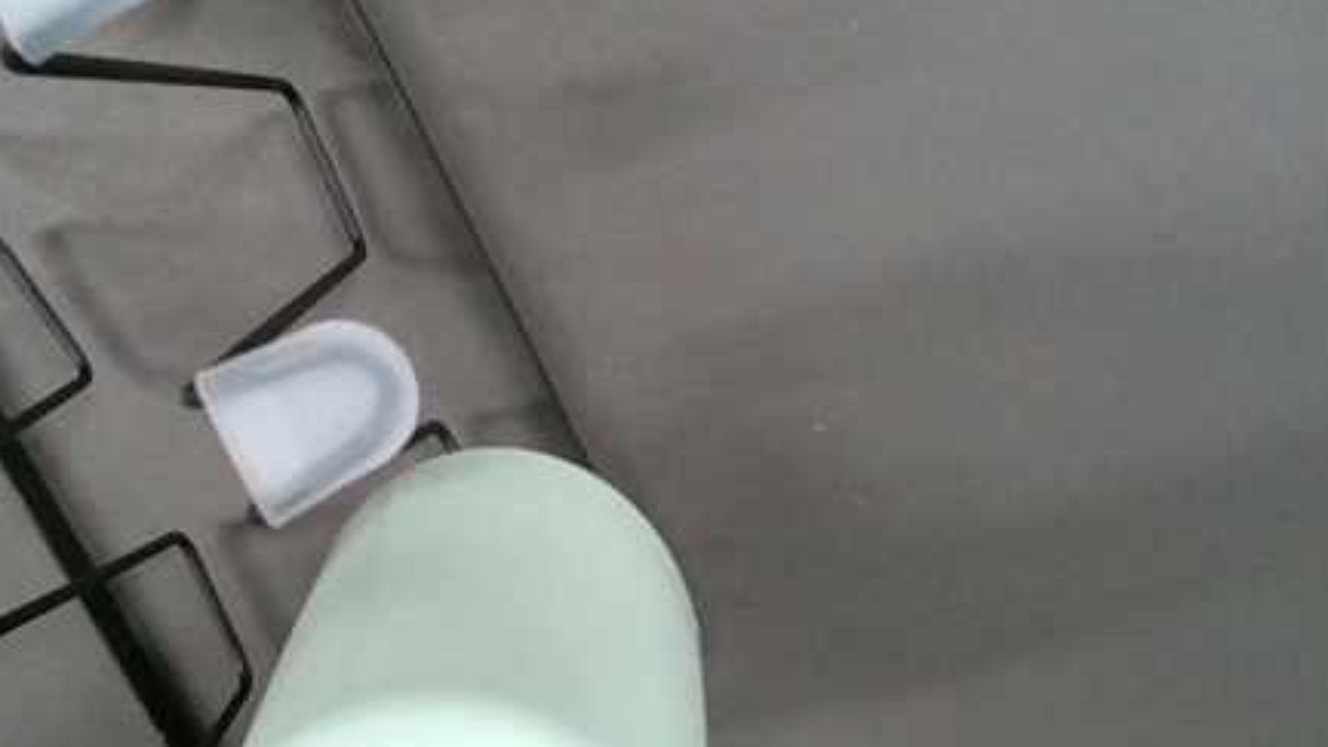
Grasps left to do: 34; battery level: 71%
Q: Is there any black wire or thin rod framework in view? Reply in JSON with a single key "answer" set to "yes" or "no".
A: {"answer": "yes"}
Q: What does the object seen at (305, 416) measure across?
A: roughly 1.0 inches
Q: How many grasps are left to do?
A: 34 grasps
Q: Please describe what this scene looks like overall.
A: A black wire rack with bent loops and pale, rounded plastic pieces attached sits on a plain grey surface at the left. A smooth, pale green rounded shape, probably a gripper finger, comes in from the bottom edge and covers part of the rack. The right side is just empty grey surface with soft shadows and a few tiny light specks.
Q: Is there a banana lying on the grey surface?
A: No, there is no banana in view.
